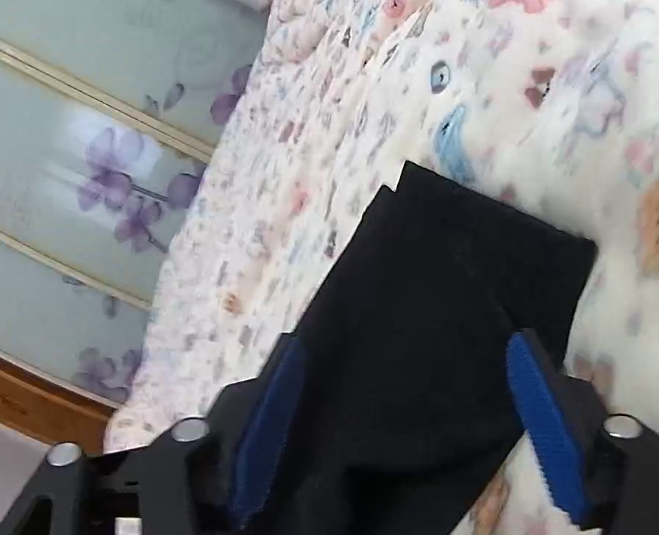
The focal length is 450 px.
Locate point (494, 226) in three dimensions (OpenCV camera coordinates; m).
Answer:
(0.067, -0.016, 0.175)

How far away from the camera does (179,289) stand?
1.143 m

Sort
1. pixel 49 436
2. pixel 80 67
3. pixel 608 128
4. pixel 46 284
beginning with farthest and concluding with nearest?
pixel 49 436, pixel 46 284, pixel 80 67, pixel 608 128

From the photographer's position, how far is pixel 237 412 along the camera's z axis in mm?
89

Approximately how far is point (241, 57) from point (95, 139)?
0.814 meters

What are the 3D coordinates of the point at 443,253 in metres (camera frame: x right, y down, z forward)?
(0.049, -0.006, 0.194)

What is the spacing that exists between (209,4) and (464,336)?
2191 millimetres

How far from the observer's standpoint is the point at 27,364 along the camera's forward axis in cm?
217.2

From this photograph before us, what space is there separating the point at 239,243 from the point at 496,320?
1.733 ft

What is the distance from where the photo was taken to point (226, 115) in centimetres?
206.0

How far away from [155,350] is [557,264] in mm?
1213

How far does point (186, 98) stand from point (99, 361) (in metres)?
1.486

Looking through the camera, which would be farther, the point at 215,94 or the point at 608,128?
the point at 215,94

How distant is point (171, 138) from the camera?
202.8cm

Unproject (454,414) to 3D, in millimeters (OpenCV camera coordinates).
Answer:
(47, 58, 166)

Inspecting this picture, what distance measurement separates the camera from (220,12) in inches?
73.78

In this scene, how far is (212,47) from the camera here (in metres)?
1.929

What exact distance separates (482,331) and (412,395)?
39 mm

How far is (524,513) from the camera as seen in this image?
0.418 ft

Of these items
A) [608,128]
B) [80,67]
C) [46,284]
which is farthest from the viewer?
[46,284]

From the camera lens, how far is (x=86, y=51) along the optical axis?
1.769 m

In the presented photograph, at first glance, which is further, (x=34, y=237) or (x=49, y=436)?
(x=49, y=436)

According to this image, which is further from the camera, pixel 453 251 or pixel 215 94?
pixel 215 94
